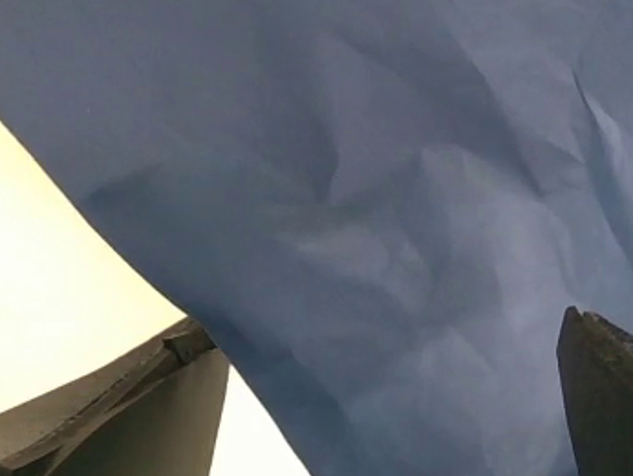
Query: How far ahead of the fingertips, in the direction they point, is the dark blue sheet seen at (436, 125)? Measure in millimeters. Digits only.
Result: 101
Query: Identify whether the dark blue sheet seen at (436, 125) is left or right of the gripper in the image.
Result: right
